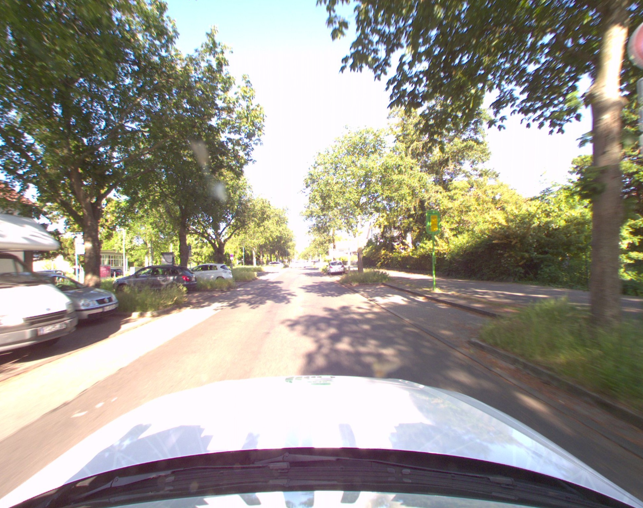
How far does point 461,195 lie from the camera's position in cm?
2153

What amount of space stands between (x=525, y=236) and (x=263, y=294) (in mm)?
11978

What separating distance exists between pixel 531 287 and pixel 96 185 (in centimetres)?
1645

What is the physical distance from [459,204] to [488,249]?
634 cm

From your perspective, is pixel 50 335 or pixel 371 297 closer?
pixel 50 335

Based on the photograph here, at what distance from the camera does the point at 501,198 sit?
63.9ft

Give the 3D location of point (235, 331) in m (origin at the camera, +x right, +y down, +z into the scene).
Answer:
(-1.93, 1.71, 6.84)

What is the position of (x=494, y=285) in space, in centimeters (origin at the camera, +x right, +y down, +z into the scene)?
(736, 133, 1367)

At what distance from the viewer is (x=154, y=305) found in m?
9.87

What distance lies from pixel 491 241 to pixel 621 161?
28.8 ft

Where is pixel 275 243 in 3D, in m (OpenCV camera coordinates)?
(-9.65, -2.10, 64.23)

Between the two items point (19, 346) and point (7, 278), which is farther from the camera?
point (7, 278)

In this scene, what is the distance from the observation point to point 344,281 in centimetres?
2074

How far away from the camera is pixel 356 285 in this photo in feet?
62.1

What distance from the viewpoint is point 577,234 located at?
13406mm

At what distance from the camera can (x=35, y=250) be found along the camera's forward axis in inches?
231

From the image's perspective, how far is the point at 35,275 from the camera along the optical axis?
584cm

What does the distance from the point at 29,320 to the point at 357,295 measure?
11.0 metres

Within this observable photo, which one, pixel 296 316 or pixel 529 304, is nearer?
pixel 529 304

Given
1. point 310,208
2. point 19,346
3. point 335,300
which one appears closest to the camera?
point 19,346

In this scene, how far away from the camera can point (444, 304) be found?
403 inches

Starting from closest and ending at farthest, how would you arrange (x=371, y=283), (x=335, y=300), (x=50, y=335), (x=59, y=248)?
(x=50, y=335), (x=59, y=248), (x=335, y=300), (x=371, y=283)

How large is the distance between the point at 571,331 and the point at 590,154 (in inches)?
98.6
